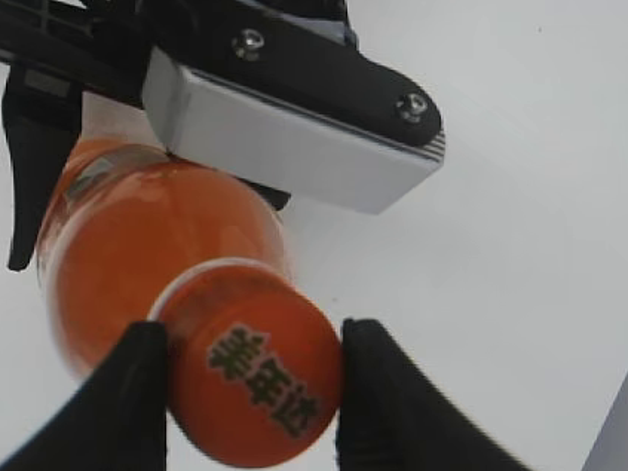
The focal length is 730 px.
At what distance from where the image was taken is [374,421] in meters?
0.093

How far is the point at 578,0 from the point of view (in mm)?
426

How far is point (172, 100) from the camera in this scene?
0.162 m

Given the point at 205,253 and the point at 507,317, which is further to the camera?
the point at 507,317

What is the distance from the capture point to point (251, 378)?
10.8cm

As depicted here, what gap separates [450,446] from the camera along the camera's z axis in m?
0.083

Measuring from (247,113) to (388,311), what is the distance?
0.277 meters

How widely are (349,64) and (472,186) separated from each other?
10.29 inches

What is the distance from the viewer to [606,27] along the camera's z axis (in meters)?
0.438

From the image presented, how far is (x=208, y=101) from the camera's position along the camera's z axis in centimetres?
15.9

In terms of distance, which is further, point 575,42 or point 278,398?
point 575,42

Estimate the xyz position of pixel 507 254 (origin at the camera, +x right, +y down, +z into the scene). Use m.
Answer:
(0.115, 0.011, 0.447)

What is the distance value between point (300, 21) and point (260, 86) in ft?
0.127

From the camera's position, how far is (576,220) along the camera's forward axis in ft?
1.516

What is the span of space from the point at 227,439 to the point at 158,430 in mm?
11

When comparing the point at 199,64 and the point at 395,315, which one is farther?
the point at 395,315

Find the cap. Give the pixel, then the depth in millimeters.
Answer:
(256,384), 108 millimeters

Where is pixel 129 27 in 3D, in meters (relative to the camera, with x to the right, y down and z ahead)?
(-0.056, -0.063, 0.217)
